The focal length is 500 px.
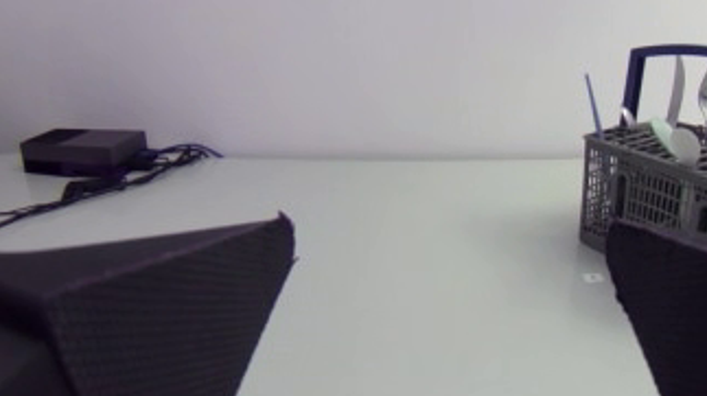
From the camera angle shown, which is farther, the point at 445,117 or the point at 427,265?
the point at 445,117

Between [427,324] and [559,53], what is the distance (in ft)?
1.739

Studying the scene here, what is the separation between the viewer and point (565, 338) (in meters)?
0.358

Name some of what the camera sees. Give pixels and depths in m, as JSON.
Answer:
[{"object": "basket", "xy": [699, 180], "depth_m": 0.333}]

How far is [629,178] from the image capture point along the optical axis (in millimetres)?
416

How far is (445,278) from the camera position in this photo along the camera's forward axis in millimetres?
464

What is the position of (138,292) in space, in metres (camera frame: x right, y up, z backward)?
(-0.030, -0.014, -0.064)

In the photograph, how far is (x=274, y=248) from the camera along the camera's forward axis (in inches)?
3.96

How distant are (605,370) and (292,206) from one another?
442mm

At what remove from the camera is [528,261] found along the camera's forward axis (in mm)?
477

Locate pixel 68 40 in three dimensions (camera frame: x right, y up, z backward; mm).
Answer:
(-594, 280, -856)

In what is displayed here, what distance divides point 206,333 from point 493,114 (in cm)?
75.2

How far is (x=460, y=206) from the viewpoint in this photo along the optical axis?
2.041ft

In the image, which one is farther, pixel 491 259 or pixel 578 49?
pixel 578 49

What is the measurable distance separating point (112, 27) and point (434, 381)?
2.739ft

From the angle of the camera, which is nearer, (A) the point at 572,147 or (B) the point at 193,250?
(B) the point at 193,250

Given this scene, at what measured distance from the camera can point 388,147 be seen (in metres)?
0.822

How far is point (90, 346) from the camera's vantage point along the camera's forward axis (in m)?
0.054
